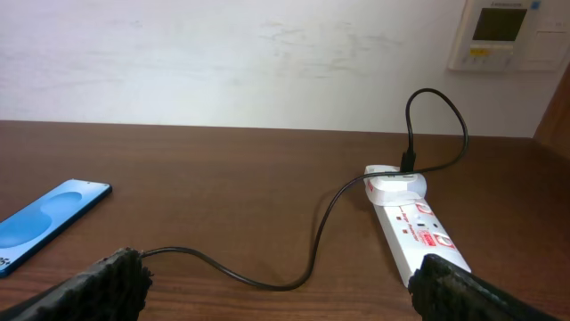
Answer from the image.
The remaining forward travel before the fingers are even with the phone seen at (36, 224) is 19.9 centimeters.
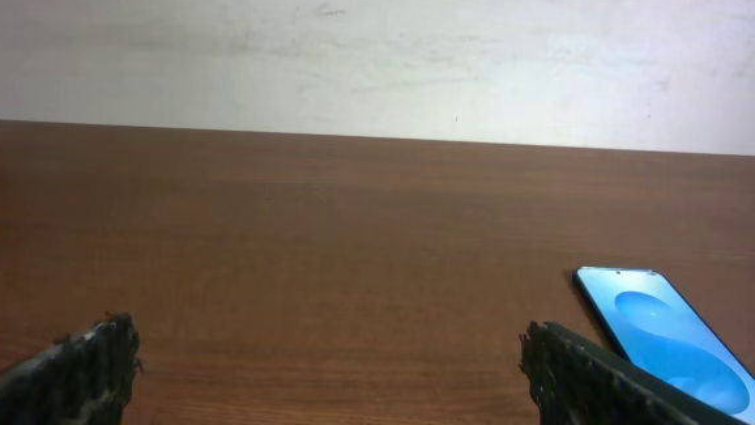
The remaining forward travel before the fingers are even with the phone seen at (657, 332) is 16.0 centimeters.
